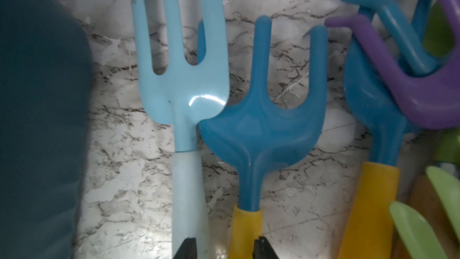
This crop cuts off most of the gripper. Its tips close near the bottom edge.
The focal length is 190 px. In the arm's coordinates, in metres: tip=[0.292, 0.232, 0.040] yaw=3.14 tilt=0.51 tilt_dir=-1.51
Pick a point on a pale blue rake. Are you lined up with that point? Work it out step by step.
Pale blue rake: at (185, 84)
Where the gripper would land: (227, 225)
Gap right in the image ≈ -0.025 m
Gap up in the image ≈ 0.083 m
Image right, in the arm's axes = (cos(yaw), sin(yaw)) = (cos(3.14), sin(3.14)) = (-1.000, 0.002)
Image up, in the arm's axes = (-sin(yaw), cos(yaw)) = (-0.002, -1.000)
Move = gap right * image right + gap up * image up = -0.025 * (-1.000, 0.002) + 0.083 * (-0.002, -1.000) = (0.025, -0.083) m
Goal = tip + move = (0.292, 0.232) + (0.025, -0.083) = (0.317, 0.149) m
Length of the move = sqrt(0.025^2 + (-0.083)^2) = 0.087 m
Lined up (within 0.02 m)? 0.087 >= 0.02, so no
